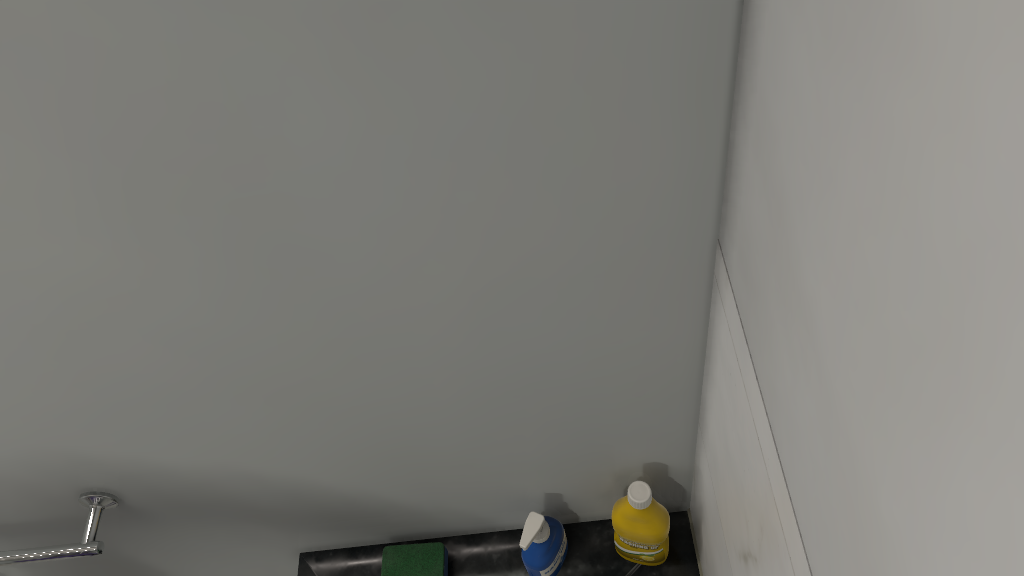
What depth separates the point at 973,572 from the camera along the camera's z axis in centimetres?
27.5

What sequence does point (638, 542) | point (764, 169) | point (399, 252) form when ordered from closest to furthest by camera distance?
point (764, 169)
point (399, 252)
point (638, 542)

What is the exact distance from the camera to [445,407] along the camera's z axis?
0.88m

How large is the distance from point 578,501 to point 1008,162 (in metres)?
0.98

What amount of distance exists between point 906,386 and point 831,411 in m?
0.11

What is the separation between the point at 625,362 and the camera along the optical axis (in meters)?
0.82

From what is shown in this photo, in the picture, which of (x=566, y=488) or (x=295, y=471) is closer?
(x=295, y=471)

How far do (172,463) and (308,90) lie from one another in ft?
2.04

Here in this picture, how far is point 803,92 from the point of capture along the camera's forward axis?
0.39 m

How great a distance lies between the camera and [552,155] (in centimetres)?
57.6

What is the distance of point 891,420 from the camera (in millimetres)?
333

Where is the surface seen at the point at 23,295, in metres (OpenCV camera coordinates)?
(-0.418, 0.006, 0.672)

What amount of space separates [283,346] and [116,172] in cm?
24.9

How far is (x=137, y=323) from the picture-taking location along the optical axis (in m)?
0.71

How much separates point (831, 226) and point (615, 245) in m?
0.30

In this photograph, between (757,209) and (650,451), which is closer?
(757,209)

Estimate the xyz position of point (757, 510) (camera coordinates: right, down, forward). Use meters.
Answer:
(0.203, 0.184, 0.651)

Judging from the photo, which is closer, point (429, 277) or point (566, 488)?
point (429, 277)

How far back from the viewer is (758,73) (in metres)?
0.47

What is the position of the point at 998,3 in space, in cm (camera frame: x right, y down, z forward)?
(13.3, -7.8, 21.4)

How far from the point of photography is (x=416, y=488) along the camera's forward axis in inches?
41.81

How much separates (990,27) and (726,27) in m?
0.29

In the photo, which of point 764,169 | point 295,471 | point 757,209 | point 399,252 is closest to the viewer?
point 764,169
